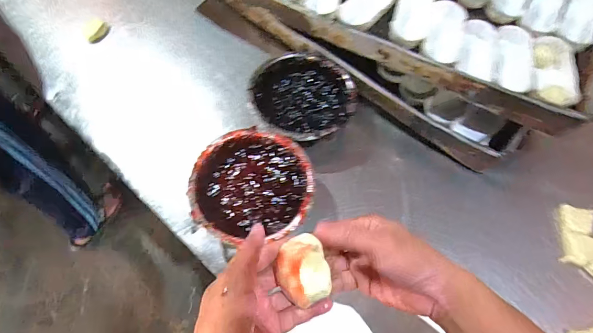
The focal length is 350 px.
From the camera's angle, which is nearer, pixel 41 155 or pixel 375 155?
pixel 375 155

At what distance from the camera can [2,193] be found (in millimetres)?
1421

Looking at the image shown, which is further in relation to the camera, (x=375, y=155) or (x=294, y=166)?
(x=375, y=155)

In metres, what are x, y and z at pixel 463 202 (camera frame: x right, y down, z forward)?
(0.268, 0.058, 0.559)

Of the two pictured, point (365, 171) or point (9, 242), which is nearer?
point (365, 171)

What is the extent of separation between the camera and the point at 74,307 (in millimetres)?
1287

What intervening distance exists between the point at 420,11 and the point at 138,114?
0.562 meters

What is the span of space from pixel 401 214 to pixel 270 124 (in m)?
0.258

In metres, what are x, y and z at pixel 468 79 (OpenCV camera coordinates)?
(0.267, -0.135, 0.540)

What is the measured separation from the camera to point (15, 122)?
102.5cm

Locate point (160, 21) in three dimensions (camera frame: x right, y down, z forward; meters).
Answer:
(-0.299, -0.318, 0.762)

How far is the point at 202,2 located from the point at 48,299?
3.995 ft

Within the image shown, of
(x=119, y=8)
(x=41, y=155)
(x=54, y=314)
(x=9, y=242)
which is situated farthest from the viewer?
(x=9, y=242)

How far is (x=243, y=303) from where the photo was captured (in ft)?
0.888

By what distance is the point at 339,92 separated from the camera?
636 mm

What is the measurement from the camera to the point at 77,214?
4.204 feet

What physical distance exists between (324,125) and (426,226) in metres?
0.235

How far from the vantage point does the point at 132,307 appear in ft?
4.270

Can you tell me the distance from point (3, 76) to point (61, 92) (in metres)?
0.503

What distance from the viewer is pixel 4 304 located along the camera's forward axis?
130.1 centimetres

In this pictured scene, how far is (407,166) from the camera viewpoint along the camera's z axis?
23.27 inches

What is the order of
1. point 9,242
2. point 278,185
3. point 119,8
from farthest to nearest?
1. point 9,242
2. point 119,8
3. point 278,185

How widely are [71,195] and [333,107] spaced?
106.8cm
